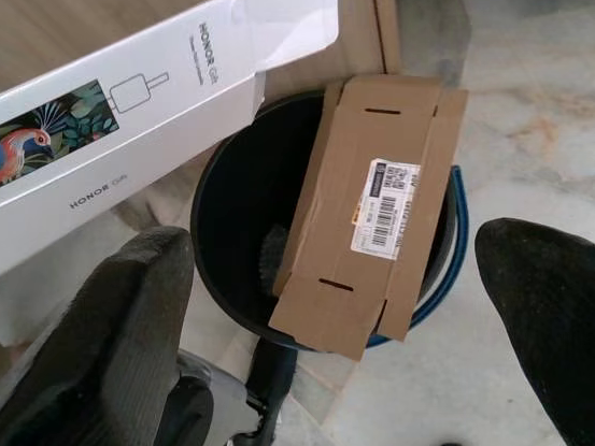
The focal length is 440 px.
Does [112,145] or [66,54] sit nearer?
[112,145]

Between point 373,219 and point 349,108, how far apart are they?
0.120 meters

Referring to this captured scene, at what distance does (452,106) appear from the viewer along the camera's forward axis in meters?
0.407

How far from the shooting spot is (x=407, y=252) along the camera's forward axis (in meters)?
0.398

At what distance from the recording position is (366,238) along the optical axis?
1.355 feet

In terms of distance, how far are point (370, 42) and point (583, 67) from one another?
433mm

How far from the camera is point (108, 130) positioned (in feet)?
0.685

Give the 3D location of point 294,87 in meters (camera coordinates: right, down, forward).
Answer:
(-0.004, -0.165, 0.528)

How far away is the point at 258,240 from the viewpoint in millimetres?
569

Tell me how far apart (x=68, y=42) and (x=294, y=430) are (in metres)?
0.598

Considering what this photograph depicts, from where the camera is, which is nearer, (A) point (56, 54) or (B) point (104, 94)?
(B) point (104, 94)

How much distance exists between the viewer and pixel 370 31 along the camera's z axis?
1.445ft

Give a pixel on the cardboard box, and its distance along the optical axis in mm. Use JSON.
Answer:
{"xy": [370, 215], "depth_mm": 416}

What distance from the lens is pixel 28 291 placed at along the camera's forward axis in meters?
0.897

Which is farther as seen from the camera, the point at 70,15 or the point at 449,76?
the point at 449,76

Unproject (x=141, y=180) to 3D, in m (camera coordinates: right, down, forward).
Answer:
(-0.090, -0.025, 0.250)

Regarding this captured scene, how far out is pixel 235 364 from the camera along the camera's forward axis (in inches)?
28.23

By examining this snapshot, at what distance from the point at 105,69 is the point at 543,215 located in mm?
642
